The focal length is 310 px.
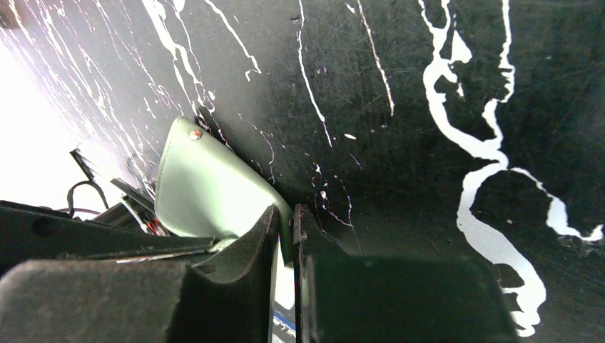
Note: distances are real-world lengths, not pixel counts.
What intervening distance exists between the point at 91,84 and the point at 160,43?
175 mm

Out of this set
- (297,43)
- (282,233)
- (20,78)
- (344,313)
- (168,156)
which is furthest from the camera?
(20,78)

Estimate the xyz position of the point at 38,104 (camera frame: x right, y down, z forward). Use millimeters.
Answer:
(-502, -133, 580)

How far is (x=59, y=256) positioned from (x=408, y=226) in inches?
5.36

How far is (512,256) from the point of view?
0.289ft

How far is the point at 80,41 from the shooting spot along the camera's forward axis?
238mm

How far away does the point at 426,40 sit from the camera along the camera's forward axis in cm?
7.2

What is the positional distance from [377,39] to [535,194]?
0.180 feet

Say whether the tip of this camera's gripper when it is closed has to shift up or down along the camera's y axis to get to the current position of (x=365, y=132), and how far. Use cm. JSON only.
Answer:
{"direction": "up", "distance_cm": 3.1}

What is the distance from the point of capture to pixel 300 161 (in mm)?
132

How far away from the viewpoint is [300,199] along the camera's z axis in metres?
0.148

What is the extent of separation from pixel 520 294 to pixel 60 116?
25.24 inches

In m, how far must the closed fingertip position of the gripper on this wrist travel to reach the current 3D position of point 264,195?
0.014

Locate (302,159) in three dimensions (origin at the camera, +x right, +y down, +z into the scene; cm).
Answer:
(0.0, -0.6, 13.0)

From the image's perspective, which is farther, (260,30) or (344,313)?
(260,30)

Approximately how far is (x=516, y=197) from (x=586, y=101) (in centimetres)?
2.8

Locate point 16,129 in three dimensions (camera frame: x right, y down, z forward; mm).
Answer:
(-529, -83, 565)

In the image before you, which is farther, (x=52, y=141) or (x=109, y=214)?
(x=52, y=141)

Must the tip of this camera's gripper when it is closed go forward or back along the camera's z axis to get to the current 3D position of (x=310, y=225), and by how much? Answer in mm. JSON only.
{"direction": "back", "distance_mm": 39}

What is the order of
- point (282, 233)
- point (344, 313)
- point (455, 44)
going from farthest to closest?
point (282, 233) → point (455, 44) → point (344, 313)

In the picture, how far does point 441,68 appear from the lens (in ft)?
0.241

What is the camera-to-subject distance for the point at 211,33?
0.408 feet

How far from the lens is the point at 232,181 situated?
162mm

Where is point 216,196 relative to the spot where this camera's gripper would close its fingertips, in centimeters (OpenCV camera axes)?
(-4.1, -0.6, 2.5)

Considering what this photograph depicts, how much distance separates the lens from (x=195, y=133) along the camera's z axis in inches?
6.70

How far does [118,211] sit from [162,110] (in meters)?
0.304

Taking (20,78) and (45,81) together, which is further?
(20,78)
